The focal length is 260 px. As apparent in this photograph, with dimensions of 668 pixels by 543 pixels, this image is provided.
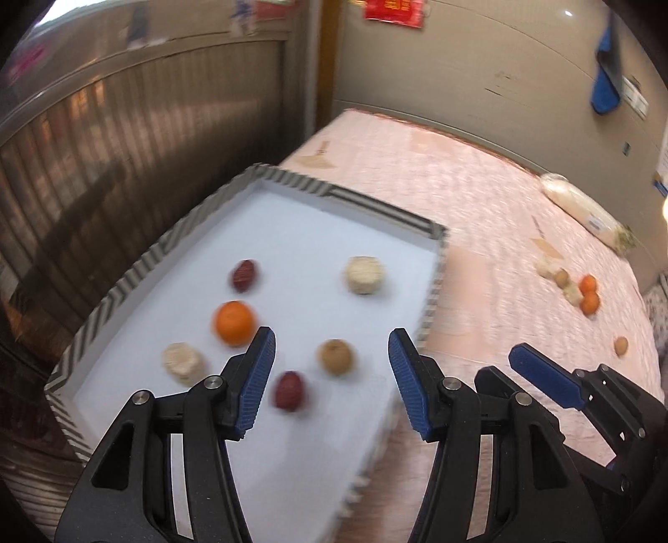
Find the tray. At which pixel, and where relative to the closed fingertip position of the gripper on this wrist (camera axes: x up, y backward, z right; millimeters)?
(299, 244), offset (62, -115, -29)

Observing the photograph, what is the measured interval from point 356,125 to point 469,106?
0.393 m

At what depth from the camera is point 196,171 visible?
35.8 cm

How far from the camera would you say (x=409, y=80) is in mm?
560

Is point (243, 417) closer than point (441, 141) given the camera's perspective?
Yes

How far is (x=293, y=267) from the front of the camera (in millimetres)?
227

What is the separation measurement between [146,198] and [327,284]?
0.280 metres

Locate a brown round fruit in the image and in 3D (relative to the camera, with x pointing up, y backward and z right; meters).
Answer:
(335, 356), at (-0.053, -0.158, 0.003)

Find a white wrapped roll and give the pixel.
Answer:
(584,213)

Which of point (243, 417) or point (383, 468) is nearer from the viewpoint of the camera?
point (243, 417)

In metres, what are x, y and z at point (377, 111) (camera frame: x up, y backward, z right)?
(0.491, -0.664, 0.143)

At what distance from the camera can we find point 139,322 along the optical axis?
17.6cm

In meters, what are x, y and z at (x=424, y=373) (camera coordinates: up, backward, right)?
(-0.036, -0.083, 0.034)

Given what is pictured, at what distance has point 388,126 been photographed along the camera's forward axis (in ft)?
1.641

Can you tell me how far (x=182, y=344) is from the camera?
0.154 m

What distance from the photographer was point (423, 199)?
1.042ft

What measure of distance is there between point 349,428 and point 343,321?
0.268ft

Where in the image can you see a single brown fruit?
(621,346)

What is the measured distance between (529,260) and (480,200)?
0.406 feet

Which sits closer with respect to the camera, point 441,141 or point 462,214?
point 462,214

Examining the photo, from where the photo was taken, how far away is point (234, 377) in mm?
79
